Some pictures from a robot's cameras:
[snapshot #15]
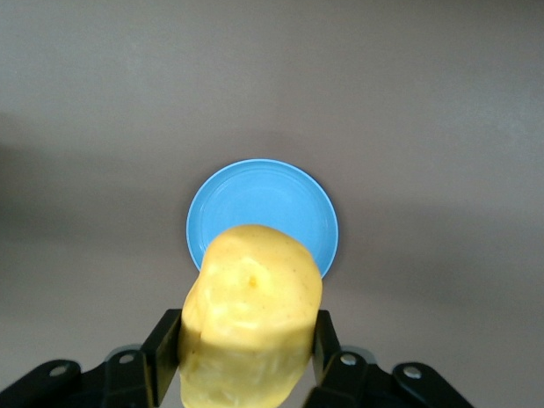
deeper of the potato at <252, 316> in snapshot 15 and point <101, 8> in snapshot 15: Point <101, 8> in snapshot 15
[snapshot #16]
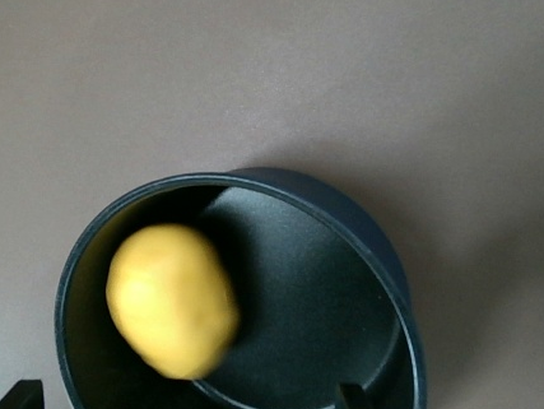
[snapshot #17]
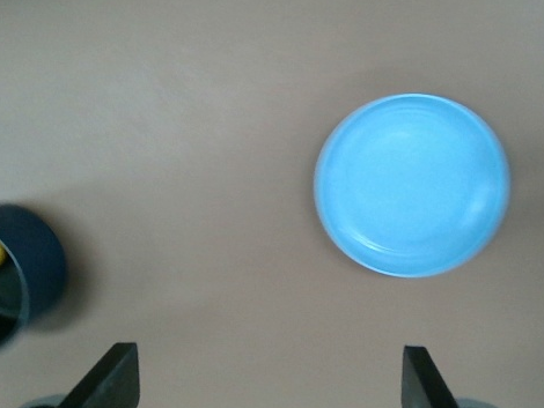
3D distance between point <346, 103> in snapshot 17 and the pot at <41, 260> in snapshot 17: 40 cm
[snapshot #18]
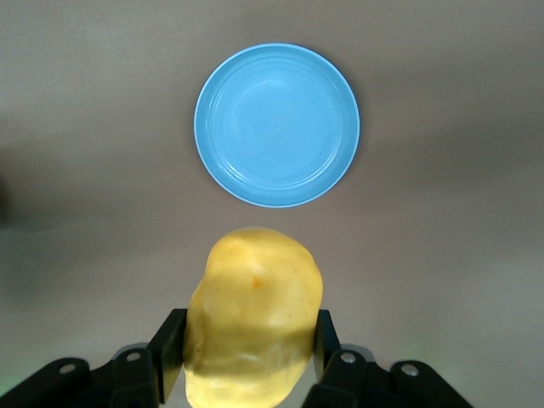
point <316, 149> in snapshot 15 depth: 44 cm
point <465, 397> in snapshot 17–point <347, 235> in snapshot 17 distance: 25 cm
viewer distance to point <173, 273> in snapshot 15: 49 cm
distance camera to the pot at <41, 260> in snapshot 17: 54 cm
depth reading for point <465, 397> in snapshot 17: 53 cm
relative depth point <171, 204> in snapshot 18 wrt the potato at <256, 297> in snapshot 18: 34 cm
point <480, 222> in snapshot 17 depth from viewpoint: 47 cm
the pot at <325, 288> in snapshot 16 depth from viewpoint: 27 cm
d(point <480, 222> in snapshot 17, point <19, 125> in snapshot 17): 56 cm
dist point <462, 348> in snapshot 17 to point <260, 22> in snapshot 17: 44 cm
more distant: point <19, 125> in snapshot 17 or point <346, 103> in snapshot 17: Point <19, 125> in snapshot 17
